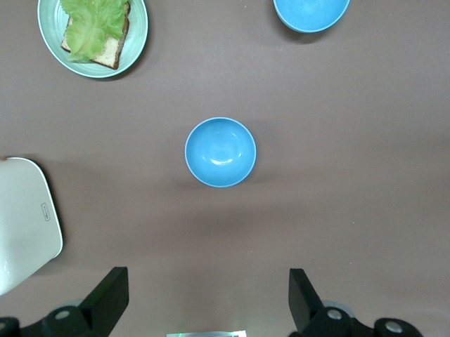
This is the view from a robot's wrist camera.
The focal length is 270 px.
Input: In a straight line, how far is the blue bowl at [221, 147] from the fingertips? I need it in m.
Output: 0.40
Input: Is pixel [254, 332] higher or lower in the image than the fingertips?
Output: lower
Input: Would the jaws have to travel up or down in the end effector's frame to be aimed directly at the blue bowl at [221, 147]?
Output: up
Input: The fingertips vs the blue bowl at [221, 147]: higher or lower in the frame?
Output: lower
